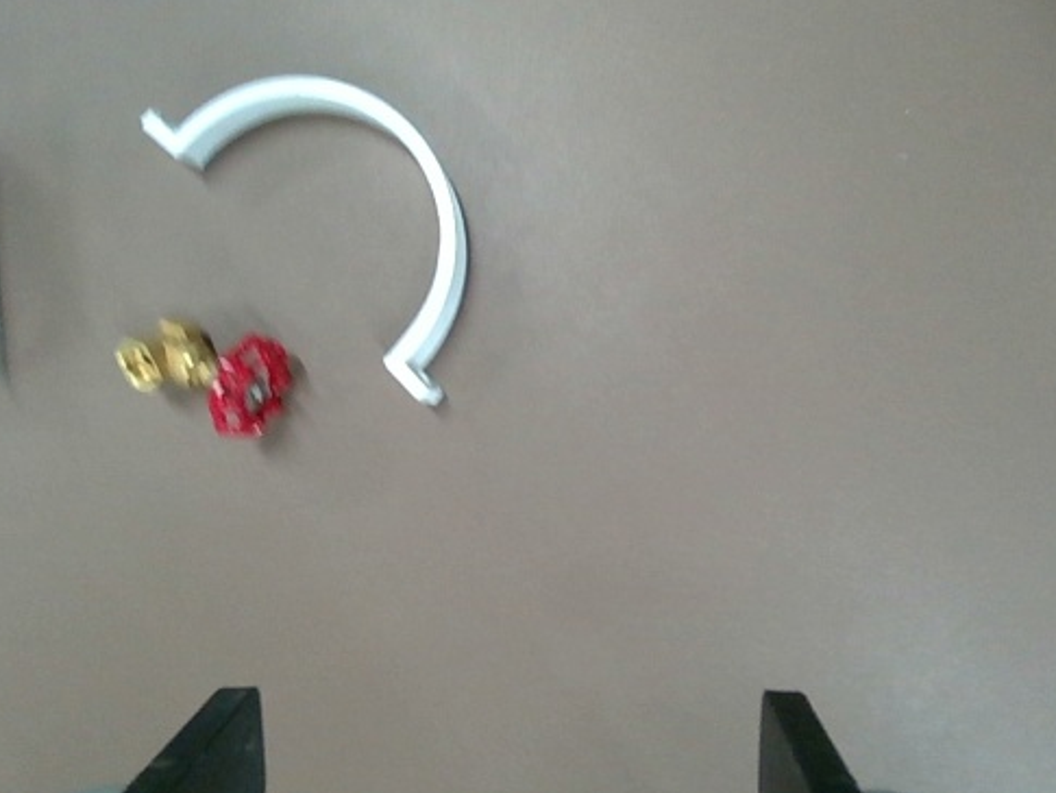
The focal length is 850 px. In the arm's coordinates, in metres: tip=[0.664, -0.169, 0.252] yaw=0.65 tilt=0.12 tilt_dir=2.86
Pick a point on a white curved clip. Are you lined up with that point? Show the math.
White curved clip: at (412, 149)
Spot straight below the gripper: (583, 546)
Error right in the image: about -0.080 m
Error up in the image: about 0.196 m
Image right, in the arm's axes = (cos(yaw), sin(yaw)) = (cos(0.65), sin(0.65)) = (0.796, 0.605)
Image up, in the arm's axes = (-sin(yaw), cos(yaw)) = (-0.605, 0.796)
Move = error right * image right + error up * image up = -0.080 * (0.796, 0.605) + 0.196 * (-0.605, 0.796) = (-0.182, 0.108) m
New position = tip + move = (0.664, -0.169) + (-0.182, 0.108) = (0.482, -0.061) m
Distance to move = sqrt((-0.182)^2 + 0.108^2) = 0.212 m
Lined up (within 0.02 m)? 0.212 >= 0.02, so no
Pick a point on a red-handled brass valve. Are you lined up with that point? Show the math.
Red-handled brass valve: at (227, 375)
Spot straight below the gripper: (583, 546)
Error right in the image: about -0.159 m
Error up in the image: about 0.085 m
Image right, in the arm's axes = (cos(yaw), sin(yaw)) = (cos(0.65), sin(0.65)) = (0.796, 0.605)
Image up, in the arm's axes = (-sin(yaw), cos(yaw)) = (-0.605, 0.796)
Move = error right * image right + error up * image up = -0.159 * (0.796, 0.605) + 0.085 * (-0.605, 0.796) = (-0.178, -0.029) m
New position = tip + move = (0.664, -0.169) + (-0.178, -0.029) = (0.486, -0.198) m
Distance to move = sqrt((-0.178)^2 + (-0.029)^2) = 0.180 m
Lined up (within 0.02 m)? 0.180 >= 0.02, so no
